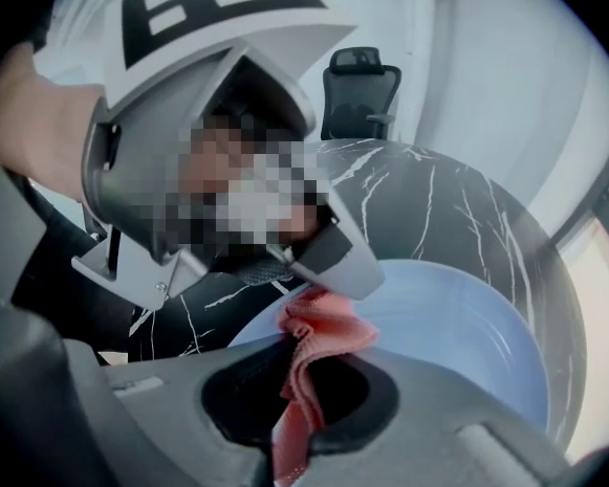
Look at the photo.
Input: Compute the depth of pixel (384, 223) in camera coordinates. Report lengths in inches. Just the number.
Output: 7.0
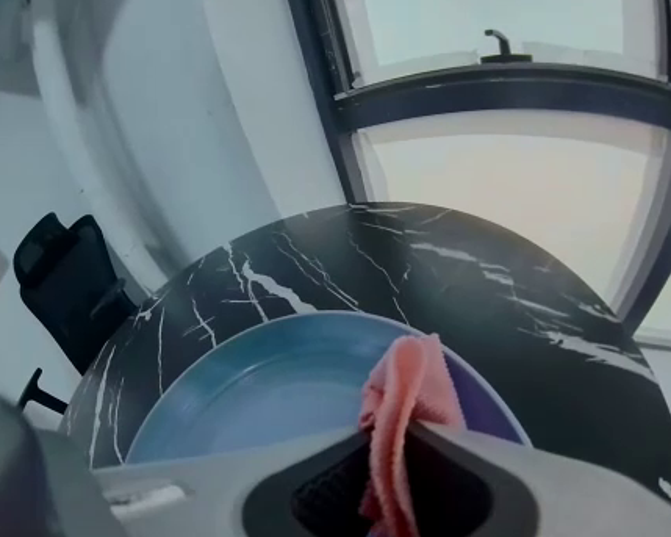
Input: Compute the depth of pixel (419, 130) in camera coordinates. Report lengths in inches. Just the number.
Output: 22.7
